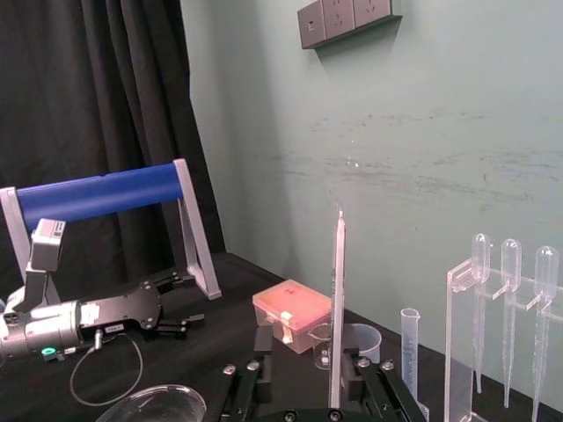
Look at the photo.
### In this picture, how far from the camera is pixel column 440, row 371? A rough figure will do.
It's 438mm away.

### Depth reading at pixel column 70, row 269? A rough figure will do.
I'd estimate 1146mm.

### So how far is pixel column 70, row 269 from pixel column 157, row 380? A rough figure will do.
I'd say 852mm.

